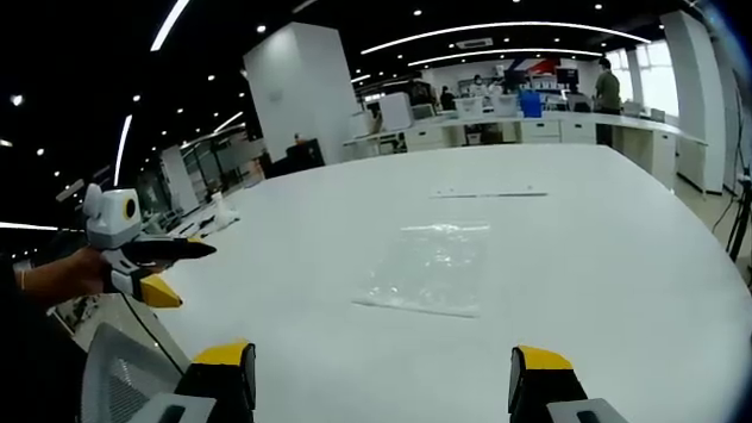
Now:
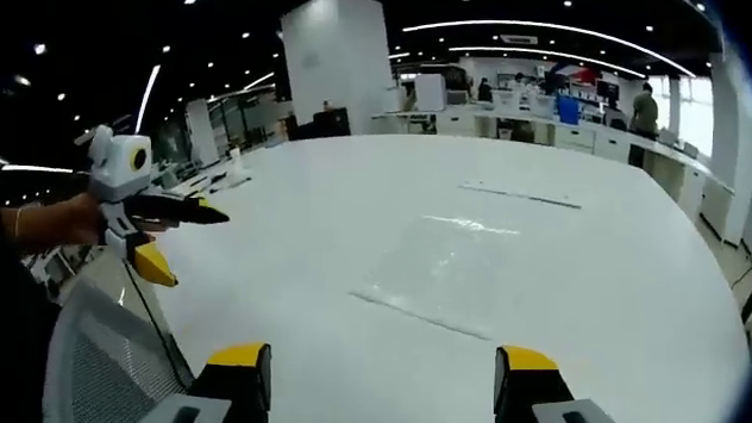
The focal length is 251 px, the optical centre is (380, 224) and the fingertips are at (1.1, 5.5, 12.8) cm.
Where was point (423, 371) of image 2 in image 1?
[427, 353]
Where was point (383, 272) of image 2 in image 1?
[377, 280]
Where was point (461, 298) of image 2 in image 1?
[449, 290]
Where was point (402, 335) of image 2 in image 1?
[404, 328]
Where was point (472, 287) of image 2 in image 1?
[458, 280]
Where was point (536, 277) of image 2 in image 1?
[515, 262]
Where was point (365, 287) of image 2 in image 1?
[362, 295]
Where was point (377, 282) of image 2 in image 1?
[373, 289]
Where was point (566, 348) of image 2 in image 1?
[559, 326]
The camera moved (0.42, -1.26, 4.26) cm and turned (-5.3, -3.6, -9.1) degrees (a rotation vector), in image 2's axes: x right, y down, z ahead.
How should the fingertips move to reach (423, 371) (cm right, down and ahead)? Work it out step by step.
Same point in image 1: (427, 353)
Lens distortion: too large to triangulate
Depth by eye ≈ 19.6 cm
Right of the camera ≈ 3.8 cm
Down from the camera ≈ 13.1 cm
Offset = (right, down, depth) − fingertips = (3.8, 13.1, 19.6) − (1.1, 5.5, 12.8) = (2.7, 7.6, 6.8) cm
Would closing now pinch that exact spot? no
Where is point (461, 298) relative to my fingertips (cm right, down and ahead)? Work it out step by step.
Same point in image 1: (449, 290)
Lens distortion: small
With the camera's turn undone = (449, 290) rotated by (5.3, 3.6, 9.1) degrees = (455, 278)
Shift in y = 278 − 298 = -20 px
Pixels from centre = 278 − 224 = 54 px
Depth = (focal length × move down − pixels from centre × move ahead) / shift = (251 × (-1.26) − 54 × 4.26) / (-20) = (-316.26 − 230.04) / (-20) = -546.3 / (-20) = 27.3 cm
Right of the camera ≈ 9.4 cm
Down from the camera ≈ 8.5 cm
Offset = (right, down, depth) − fingertips = (9.4, 8.5, 27.3) − (1.1, 5.5, 12.8) = (8.3, 3.0, 14.5) cm
Would closing now pinch that exact spot? no
